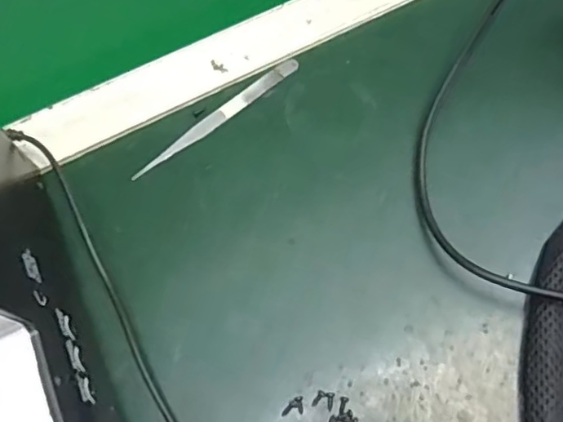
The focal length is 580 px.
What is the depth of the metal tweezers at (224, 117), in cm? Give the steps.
Opposite edges: (132, 180), (296, 61)
True size parallel to the image plane: about 13.1 cm
Size in the image = sqrt((296 - 132)^2 + (180 - 61)^2) = 203 px
Distance = focal length * true size / size in the image = 580 * 13.1 / 203 = 37.4 cm
